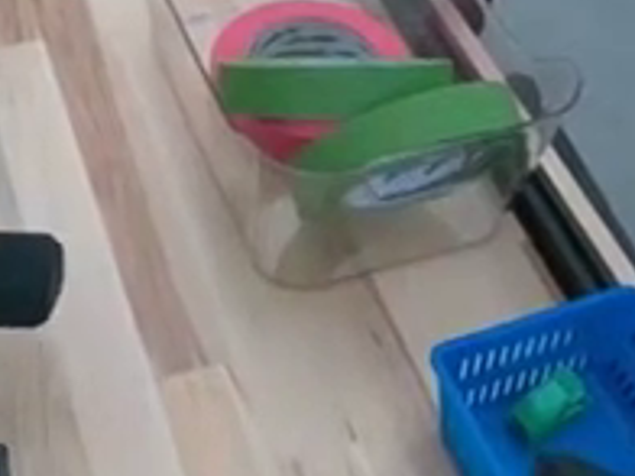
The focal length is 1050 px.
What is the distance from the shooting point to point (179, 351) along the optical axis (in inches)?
21.31

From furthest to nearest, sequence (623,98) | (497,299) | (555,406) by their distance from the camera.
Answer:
(623,98) → (497,299) → (555,406)

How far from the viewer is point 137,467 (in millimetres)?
497

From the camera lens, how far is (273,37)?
67.8 cm

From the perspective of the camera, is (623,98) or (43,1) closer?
(43,1)

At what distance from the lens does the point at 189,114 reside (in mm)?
648

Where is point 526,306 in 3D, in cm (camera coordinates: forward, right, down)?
(58.3, 11.0, 3.7)

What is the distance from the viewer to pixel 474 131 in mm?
507

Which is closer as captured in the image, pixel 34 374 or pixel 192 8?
pixel 34 374

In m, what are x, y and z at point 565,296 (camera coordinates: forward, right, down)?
(0.589, 0.131, 0.032)

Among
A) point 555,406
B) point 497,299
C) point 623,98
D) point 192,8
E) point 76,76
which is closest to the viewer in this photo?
point 555,406

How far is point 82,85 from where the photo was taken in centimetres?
65.6

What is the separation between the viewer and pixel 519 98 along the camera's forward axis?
0.531 metres

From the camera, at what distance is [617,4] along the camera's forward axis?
2.166m

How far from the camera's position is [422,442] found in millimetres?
524

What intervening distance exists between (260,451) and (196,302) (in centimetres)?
9.4

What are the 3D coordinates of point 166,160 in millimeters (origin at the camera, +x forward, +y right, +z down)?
(623, -90, -46)

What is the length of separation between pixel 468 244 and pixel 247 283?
4.91 inches

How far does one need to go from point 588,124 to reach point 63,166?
4.854 feet

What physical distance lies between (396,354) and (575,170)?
17.6 centimetres

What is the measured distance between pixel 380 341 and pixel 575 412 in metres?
0.102

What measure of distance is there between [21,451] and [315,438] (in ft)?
0.475

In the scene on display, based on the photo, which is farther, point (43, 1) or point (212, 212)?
point (43, 1)
